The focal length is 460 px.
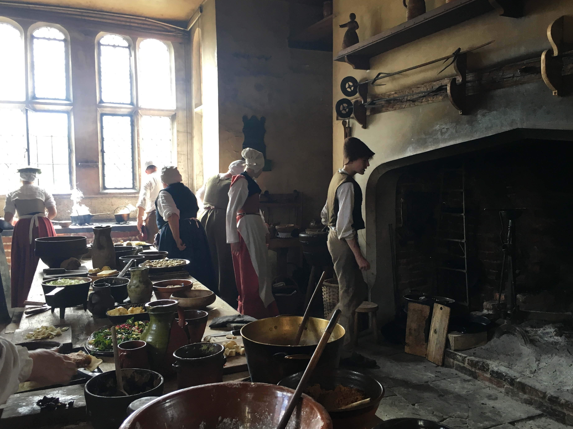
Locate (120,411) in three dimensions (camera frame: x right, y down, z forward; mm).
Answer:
(-412, 491, 1142)

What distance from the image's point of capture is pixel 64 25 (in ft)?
22.5

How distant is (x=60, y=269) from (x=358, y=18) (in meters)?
3.33

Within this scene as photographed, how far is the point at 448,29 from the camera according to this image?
334 centimetres

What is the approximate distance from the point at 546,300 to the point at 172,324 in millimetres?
3450

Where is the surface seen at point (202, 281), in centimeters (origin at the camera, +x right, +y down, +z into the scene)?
(-83, 66, 454)

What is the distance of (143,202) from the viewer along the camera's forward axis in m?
6.36

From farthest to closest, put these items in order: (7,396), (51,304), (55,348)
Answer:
(51,304) > (55,348) > (7,396)

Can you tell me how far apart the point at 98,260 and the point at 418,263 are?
307 cm

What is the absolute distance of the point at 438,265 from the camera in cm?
478

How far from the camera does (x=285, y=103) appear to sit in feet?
21.3

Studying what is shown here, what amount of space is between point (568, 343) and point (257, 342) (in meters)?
3.02

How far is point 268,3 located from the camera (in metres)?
6.30

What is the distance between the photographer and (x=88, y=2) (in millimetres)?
6635

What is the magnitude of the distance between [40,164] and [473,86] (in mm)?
6326

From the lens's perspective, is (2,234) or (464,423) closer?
(464,423)

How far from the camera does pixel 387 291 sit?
177 inches

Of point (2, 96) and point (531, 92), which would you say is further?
point (2, 96)

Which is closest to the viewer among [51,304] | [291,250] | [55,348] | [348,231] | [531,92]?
[55,348]

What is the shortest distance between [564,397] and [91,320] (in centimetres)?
279

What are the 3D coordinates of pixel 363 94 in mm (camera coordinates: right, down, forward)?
(715, -1105, 4211)

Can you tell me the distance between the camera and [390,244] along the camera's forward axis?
4.49m

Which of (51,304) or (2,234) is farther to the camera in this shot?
(2,234)
